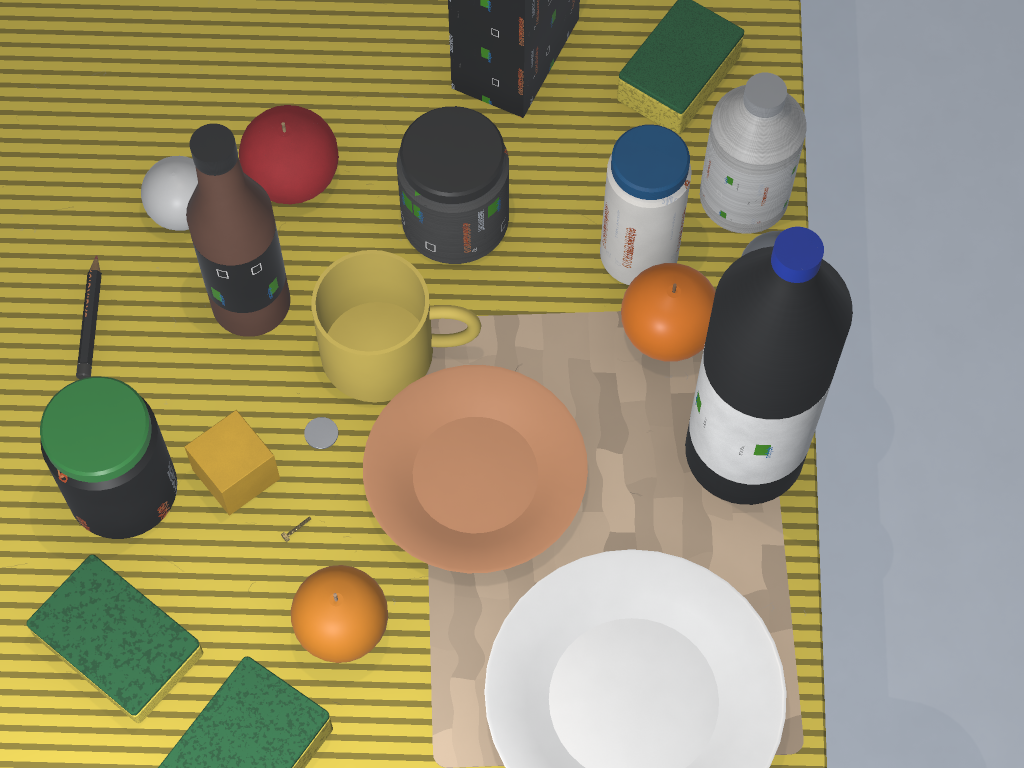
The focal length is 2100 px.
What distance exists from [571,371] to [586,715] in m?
0.264

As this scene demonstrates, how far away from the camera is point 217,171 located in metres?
1.386

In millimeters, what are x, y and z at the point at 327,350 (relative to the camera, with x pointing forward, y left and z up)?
(1507, 132, 24)

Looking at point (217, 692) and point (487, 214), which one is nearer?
point (217, 692)

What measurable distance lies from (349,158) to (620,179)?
0.269m

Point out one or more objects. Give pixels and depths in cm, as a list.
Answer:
- jar [644, 201]: 147.9 cm

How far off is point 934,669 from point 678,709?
774mm

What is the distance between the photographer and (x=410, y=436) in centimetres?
153.5

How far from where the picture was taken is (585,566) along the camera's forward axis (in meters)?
1.480

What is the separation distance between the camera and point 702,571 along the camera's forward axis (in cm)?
147.7

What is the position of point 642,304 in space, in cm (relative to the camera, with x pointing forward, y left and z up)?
(152.2, -9.5, 5.8)

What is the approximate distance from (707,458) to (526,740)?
0.771 ft

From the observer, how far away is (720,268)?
1.604 m

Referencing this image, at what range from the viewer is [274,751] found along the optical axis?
1408 millimetres

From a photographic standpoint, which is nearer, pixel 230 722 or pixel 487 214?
pixel 230 722

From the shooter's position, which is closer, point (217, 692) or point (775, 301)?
point (775, 301)

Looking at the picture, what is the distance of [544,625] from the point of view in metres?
1.471

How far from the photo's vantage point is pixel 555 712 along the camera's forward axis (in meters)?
1.454
